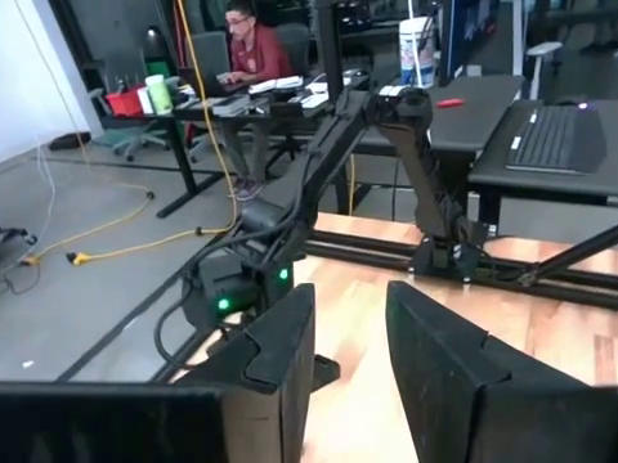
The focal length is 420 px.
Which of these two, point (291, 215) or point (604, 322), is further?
point (604, 322)

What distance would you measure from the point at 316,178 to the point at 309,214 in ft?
0.144

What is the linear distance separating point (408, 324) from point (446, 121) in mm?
1156

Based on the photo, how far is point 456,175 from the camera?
1048 millimetres

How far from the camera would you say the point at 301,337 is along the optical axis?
0.079 meters

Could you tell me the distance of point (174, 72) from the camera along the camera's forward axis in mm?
3062

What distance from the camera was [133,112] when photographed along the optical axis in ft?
9.020

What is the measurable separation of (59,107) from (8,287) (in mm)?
2820

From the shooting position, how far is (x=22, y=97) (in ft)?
14.665

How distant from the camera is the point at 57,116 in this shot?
15.621 feet

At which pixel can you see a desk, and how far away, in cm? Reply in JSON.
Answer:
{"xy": [482, 121], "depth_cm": 110.3}

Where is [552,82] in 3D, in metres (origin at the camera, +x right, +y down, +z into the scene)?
(2.054, -1.250, 3.471)

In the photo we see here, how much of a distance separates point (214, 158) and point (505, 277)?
11.257 feet

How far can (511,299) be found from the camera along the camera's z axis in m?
0.740

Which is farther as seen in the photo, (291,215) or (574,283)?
(574,283)

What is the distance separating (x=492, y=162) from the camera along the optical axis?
1010mm

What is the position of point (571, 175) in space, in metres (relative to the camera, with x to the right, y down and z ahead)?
(0.579, -0.124, 0.910)

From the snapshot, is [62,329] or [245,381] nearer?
[245,381]
